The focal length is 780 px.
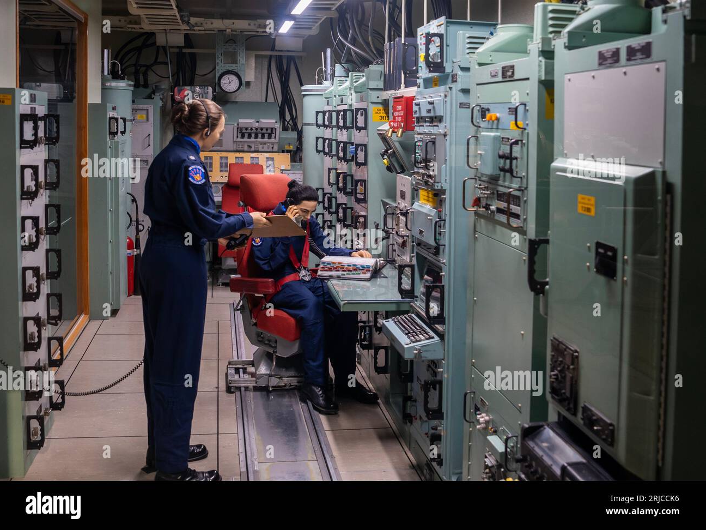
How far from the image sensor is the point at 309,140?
7.91 meters

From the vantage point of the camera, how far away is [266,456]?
4.19 meters

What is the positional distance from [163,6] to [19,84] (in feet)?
9.66

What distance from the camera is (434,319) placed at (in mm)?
3641

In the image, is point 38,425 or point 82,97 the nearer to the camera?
point 38,425

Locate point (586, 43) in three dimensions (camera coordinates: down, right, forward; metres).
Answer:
(-0.63, 0.66, 2.21)

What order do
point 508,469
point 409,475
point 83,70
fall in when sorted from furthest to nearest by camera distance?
point 83,70, point 409,475, point 508,469

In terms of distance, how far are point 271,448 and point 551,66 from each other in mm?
2677

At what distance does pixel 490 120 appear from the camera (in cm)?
295

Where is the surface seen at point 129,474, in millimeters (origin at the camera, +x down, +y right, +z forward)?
(1057, -1126, 3931)

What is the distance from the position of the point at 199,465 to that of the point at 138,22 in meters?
6.15

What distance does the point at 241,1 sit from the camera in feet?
30.9

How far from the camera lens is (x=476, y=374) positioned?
326 centimetres

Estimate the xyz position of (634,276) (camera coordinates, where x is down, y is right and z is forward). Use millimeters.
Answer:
(28, 674, 1867)

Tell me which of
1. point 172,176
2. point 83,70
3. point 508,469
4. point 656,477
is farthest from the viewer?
point 83,70

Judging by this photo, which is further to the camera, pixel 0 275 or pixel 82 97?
pixel 82 97

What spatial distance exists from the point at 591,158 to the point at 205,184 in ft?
6.22

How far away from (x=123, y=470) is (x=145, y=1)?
4.55 metres

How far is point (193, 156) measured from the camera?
3505 mm

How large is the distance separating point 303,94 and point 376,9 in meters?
1.11

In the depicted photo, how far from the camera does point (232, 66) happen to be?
9358mm

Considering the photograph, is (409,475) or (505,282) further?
(409,475)

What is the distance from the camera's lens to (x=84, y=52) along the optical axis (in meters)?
6.76
